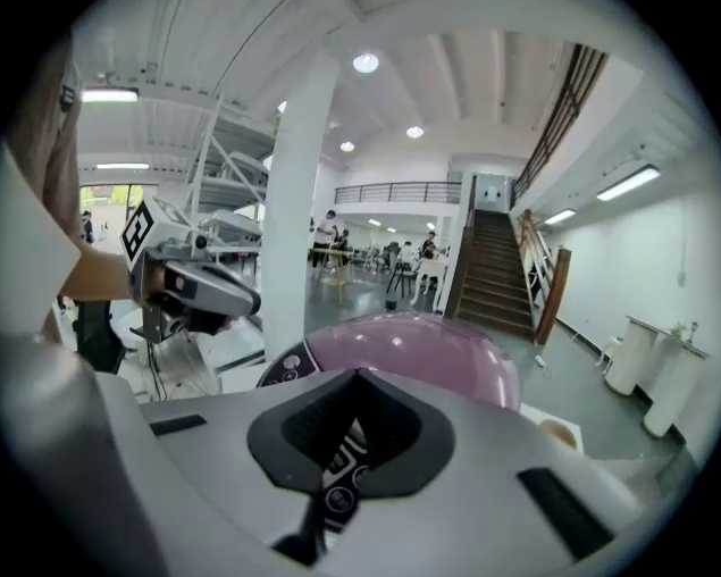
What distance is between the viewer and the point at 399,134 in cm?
543.9

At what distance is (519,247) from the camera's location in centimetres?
305.9

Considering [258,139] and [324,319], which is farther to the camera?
[324,319]

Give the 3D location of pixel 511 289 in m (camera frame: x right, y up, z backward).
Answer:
(2.612, -0.019, -2.398)

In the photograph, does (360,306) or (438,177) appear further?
(438,177)

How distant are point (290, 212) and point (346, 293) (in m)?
2.117

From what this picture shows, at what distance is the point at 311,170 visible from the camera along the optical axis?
101.7cm

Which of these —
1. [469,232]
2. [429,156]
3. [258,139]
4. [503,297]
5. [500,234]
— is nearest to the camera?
[258,139]

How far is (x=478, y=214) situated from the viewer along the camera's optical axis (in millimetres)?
4662

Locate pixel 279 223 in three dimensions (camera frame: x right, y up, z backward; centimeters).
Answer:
(-51.6, 41.7, -99.7)

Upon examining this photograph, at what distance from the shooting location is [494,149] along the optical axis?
13.330 feet

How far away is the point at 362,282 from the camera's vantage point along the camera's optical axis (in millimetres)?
3966

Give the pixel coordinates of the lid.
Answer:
(418,343)

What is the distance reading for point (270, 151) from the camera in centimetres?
114.2

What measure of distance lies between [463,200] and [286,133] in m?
2.234

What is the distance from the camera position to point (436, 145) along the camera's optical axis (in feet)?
16.548

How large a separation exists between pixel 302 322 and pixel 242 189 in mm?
1088

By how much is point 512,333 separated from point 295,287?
282.9 cm
